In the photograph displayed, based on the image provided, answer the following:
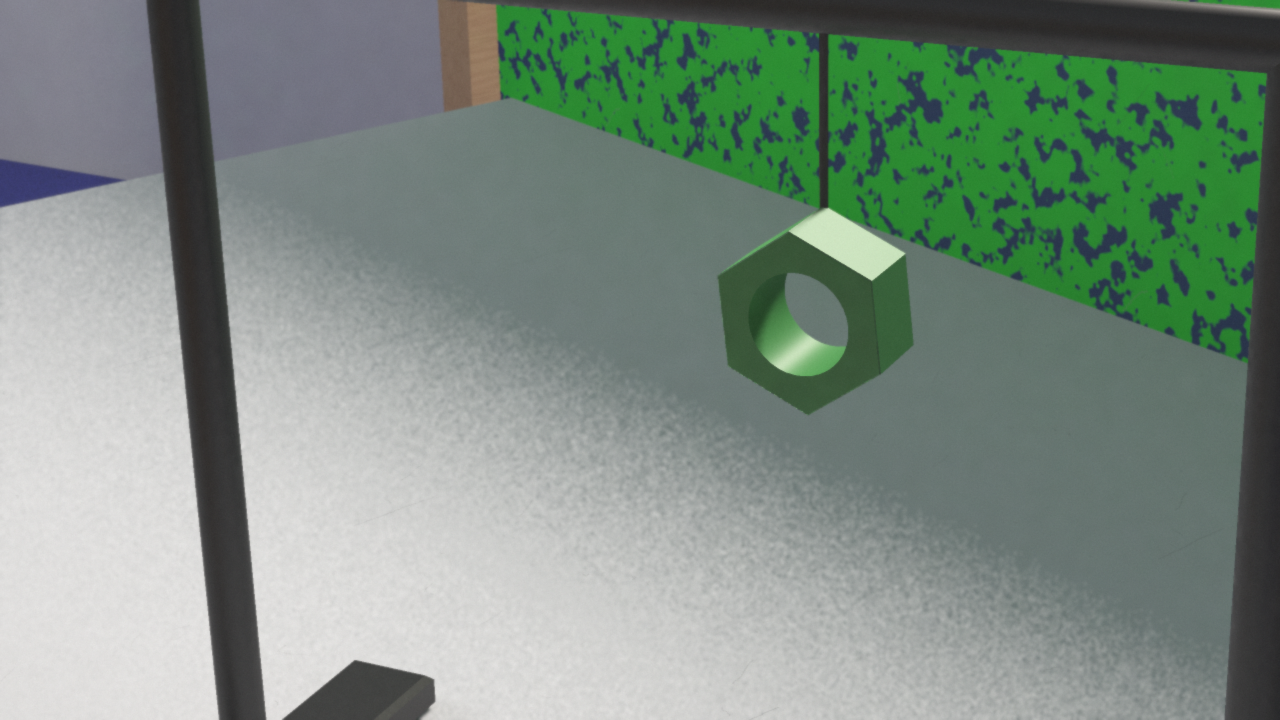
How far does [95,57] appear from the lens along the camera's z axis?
383.6 cm

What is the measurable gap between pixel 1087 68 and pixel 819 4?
54.7 centimetres

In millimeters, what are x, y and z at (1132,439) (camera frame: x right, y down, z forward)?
(192, 31, 972)

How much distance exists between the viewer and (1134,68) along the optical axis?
1055mm

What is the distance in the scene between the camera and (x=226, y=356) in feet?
2.21

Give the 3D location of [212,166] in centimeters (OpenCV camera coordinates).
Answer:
(-11.2, -5.1, 65.5)

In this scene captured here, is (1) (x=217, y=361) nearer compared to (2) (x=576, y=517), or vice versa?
(1) (x=217, y=361)

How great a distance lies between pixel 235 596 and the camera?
696 mm

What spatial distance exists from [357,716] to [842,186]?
1.781 ft

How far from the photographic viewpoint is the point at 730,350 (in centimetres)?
57.9

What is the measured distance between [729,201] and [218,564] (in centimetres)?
61.3

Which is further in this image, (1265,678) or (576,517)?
(576,517)

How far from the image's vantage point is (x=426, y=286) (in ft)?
3.81

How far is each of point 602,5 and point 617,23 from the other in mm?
785

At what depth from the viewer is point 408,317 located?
1122 millimetres

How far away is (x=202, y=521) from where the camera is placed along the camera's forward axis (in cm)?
68.9

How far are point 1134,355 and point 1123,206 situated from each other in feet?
0.23

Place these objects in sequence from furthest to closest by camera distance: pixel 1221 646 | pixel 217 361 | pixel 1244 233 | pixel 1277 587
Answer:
pixel 1244 233
pixel 1221 646
pixel 217 361
pixel 1277 587

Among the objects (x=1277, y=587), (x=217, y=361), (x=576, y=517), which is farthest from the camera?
(x=576, y=517)

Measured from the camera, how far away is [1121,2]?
0.53m

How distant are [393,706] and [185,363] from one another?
5.89 inches

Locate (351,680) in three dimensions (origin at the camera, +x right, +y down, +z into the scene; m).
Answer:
(-0.090, 0.100, 0.783)
